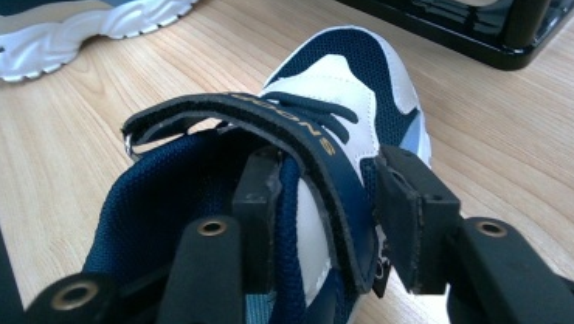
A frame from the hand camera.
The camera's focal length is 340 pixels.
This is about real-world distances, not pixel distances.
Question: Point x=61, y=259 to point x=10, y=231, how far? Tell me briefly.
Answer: It's about 5.1 centimeters.

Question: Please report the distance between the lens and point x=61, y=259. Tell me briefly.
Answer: Maybe 19.9 centimeters.

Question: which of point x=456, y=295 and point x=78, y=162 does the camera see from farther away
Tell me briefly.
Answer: Point x=78, y=162 sits farther back.

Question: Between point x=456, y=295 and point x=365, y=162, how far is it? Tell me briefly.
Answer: They're about 4.4 centimeters apart.

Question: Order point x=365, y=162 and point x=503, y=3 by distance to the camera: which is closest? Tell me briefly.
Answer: Pretty sure it's point x=365, y=162.

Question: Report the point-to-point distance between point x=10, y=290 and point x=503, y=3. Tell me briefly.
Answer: Around 34.8 centimeters, point to point.

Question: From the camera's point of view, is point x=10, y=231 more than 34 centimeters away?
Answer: Nope.

